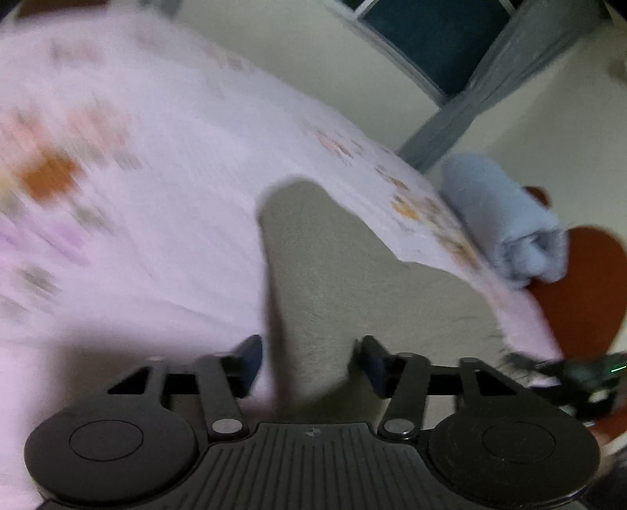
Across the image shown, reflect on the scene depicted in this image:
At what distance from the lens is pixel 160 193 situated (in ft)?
0.58

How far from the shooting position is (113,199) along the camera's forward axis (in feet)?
0.48

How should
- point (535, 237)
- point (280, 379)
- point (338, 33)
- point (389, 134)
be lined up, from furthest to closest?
point (389, 134) → point (338, 33) → point (535, 237) → point (280, 379)

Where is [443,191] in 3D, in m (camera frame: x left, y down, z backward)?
(-0.557, -0.357, -1.179)

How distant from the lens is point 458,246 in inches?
25.51

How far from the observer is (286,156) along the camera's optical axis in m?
0.34

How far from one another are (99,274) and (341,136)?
612 mm

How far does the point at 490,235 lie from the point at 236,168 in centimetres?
86.7

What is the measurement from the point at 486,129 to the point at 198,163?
1.92m

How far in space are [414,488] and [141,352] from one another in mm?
114

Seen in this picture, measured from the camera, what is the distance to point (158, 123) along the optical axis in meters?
0.22

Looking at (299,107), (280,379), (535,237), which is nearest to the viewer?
(280,379)

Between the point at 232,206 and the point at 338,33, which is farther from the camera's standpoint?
the point at 338,33

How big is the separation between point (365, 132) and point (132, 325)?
5.323 feet

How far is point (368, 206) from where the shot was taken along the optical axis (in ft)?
1.30

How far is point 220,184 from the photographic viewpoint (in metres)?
0.22

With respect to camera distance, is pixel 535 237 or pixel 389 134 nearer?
pixel 535 237

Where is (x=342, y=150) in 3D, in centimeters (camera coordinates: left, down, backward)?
(-4.9, -23.2, -52.8)

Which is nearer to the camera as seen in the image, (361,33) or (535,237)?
(535,237)

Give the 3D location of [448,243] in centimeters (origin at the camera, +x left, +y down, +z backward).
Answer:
(-28.7, -6.4, -59.3)

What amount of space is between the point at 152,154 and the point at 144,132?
0.122 feet

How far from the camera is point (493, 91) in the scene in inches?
47.93

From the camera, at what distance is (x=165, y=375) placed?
0.266ft
